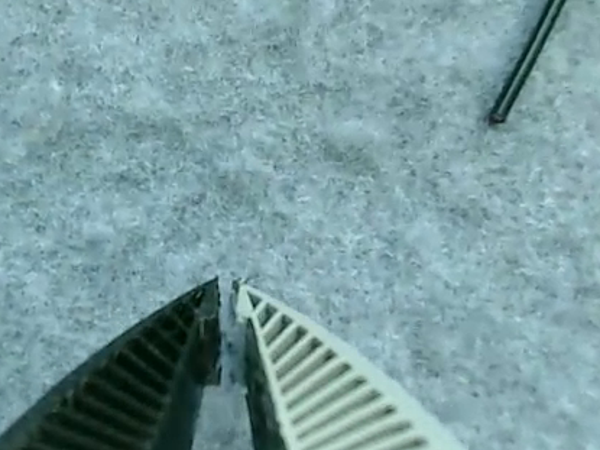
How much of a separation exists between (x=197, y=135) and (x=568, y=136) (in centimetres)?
8.4

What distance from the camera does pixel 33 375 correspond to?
0.136 metres

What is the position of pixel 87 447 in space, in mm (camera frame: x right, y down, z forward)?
(-30, 31, 90)

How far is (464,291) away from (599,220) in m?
0.034

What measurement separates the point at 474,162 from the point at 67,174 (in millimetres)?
91

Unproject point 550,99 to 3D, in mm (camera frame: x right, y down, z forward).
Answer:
(57, -29, 152)

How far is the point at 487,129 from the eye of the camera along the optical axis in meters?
0.150

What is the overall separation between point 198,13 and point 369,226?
0.063 metres

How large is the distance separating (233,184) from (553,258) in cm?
7.2

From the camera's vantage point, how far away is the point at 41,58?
14.7cm

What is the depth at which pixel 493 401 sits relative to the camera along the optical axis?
14.1cm

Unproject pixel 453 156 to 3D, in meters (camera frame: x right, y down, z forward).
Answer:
(0.034, -0.015, 0.149)

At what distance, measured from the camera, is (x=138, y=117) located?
146mm

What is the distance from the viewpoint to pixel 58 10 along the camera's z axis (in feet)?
0.490

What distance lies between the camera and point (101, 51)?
0.487ft

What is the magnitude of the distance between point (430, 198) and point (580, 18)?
2.18 inches

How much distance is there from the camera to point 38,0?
0.490 feet

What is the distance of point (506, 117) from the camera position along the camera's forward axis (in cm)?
15.1
